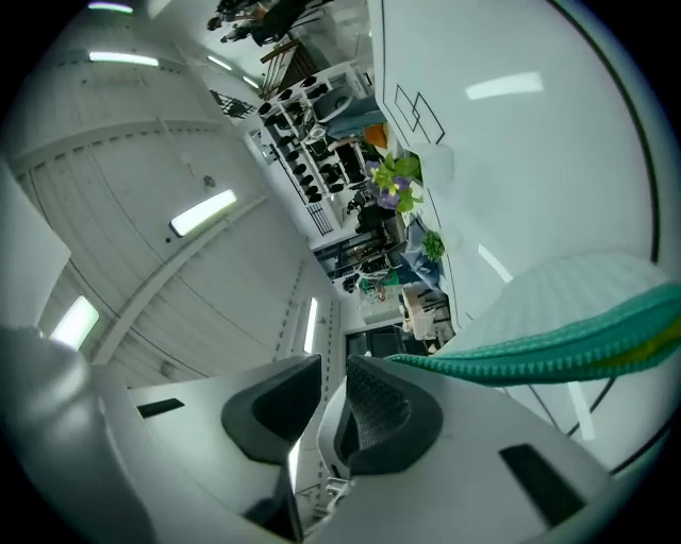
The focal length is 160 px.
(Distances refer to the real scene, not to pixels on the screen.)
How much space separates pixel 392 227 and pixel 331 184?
2584mm

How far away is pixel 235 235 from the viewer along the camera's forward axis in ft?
7.072

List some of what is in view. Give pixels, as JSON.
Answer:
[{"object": "teal zip band", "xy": [552, 345]}]

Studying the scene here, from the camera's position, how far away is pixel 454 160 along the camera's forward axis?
20.0 centimetres

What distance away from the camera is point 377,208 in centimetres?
289.6

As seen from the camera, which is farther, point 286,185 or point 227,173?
point 286,185

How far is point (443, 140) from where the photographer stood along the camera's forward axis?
0.646ft

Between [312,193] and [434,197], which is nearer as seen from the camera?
[434,197]

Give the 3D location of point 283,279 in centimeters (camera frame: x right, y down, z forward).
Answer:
(-99.0, 5.9, 298.8)

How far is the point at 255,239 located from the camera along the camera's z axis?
2.568m

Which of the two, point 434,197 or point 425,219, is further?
point 425,219

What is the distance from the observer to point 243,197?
247.9cm

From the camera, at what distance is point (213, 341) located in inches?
55.39

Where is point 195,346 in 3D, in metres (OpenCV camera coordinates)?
(-1.366, 0.683, 1.203)

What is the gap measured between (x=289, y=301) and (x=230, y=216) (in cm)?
176.0

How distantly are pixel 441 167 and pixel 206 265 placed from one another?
7.175ft

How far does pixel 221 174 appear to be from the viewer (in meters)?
2.088

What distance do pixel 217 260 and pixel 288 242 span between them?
1.955 metres
